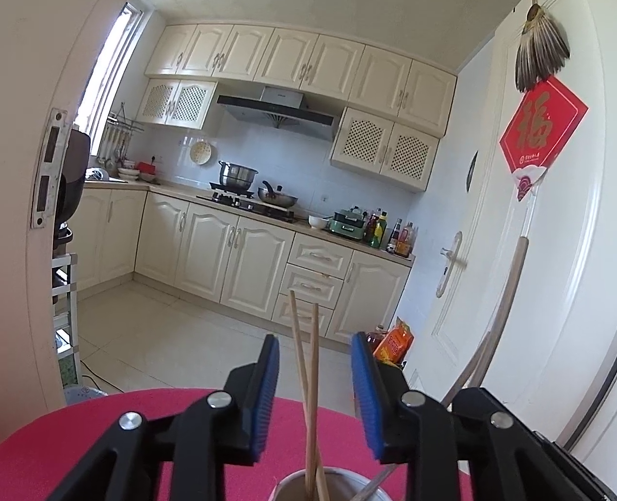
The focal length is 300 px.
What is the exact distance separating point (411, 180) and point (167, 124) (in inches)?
83.90

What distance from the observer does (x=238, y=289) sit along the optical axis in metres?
2.14

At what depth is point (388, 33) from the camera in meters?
1.72

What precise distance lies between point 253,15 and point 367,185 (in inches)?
70.07

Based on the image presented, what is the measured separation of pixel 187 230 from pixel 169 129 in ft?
3.95

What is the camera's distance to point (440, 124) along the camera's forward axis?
1984 mm

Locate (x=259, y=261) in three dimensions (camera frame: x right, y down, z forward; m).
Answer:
(-0.342, 0.075, 2.084)

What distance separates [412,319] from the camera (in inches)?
65.04

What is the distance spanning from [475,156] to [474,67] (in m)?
0.84

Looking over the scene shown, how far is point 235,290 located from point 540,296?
196.1cm

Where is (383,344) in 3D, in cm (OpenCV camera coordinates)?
(46.0, 57.5, 172.9)

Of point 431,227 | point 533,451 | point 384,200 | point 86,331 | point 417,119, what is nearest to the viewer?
point 533,451

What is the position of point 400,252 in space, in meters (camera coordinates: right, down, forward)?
(0.665, 0.011, 2.087)

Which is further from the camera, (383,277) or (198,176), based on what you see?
(198,176)

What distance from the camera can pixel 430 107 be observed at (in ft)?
6.47

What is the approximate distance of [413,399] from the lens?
0.08 meters

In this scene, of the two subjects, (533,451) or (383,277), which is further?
(383,277)

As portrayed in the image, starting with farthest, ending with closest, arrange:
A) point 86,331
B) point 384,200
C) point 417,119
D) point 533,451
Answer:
point 384,200 → point 417,119 → point 86,331 → point 533,451

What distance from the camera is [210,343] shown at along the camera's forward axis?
172.5 cm

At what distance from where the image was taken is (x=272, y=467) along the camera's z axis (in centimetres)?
25.2

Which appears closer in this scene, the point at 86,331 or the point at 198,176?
the point at 86,331

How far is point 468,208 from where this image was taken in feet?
3.18

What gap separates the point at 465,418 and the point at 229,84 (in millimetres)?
2659
